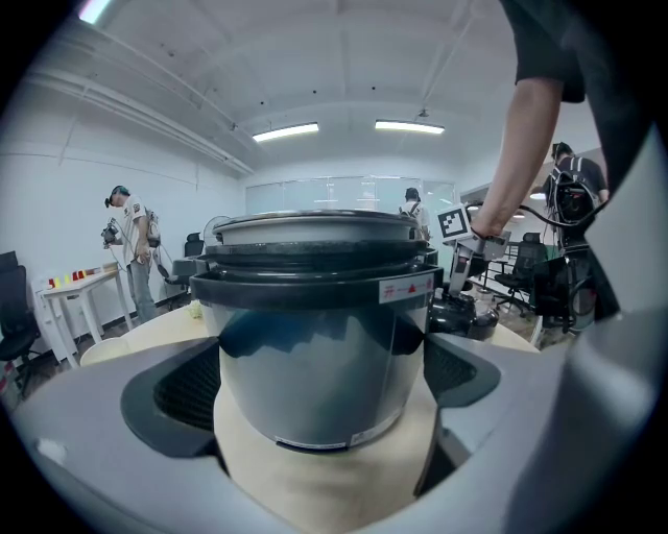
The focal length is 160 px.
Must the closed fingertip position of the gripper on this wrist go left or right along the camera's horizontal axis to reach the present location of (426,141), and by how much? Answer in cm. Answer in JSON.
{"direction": "right", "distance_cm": 245.5}

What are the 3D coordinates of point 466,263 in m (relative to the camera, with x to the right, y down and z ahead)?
(0.269, -0.003, 0.254)

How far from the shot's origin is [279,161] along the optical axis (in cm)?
359.8

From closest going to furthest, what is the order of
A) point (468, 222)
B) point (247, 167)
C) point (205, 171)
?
point (468, 222), point (205, 171), point (247, 167)

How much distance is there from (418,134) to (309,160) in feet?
9.495

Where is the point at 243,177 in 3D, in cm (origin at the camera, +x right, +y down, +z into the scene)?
(-240.8, -244.8, 374.7)

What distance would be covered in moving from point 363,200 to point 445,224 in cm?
369.7

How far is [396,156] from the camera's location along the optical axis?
3.270 metres

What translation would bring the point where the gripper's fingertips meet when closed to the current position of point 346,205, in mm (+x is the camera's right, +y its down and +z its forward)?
(382, -1491, 3556)

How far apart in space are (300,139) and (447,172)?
3909 millimetres

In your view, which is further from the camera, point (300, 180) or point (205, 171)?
point (300, 180)

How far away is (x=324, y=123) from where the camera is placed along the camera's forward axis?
9.611 ft

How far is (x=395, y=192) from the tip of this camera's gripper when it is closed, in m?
4.141

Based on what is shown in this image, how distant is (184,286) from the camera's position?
213.7 cm

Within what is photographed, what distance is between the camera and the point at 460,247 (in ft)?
0.848

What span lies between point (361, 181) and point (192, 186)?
3.736 meters

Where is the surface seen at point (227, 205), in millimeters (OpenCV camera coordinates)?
(-2558, -1474, 3373)

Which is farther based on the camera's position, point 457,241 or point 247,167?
point 247,167

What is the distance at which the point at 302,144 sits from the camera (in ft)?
11.288

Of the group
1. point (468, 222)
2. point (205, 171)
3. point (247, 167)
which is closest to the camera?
point (468, 222)

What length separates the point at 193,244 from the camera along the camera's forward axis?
7.525 ft

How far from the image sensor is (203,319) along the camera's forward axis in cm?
37.0

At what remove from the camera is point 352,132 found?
10.626ft

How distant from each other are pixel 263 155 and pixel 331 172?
1961 mm

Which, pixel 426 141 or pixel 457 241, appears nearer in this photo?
pixel 457 241

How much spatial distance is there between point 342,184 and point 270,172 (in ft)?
6.374
